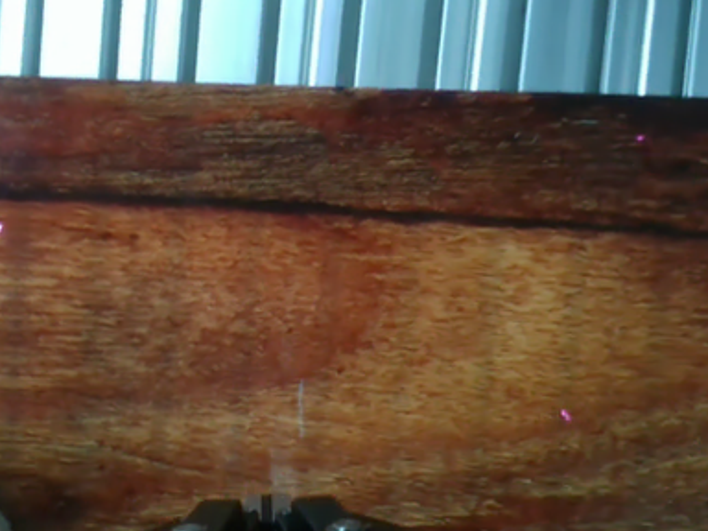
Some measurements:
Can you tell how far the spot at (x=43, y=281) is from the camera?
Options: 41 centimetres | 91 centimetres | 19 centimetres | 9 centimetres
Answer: 41 centimetres
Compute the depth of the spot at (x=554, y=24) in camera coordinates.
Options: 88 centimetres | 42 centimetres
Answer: 42 centimetres
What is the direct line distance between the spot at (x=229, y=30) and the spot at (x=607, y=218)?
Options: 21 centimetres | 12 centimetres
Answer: 21 centimetres
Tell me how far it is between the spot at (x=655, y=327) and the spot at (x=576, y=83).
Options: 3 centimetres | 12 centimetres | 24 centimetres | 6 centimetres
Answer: 12 centimetres
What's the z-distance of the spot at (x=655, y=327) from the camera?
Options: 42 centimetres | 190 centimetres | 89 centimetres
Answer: 42 centimetres
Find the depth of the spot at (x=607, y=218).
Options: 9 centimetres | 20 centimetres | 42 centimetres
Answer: 42 centimetres
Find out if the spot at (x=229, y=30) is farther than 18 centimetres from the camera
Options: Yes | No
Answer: Yes
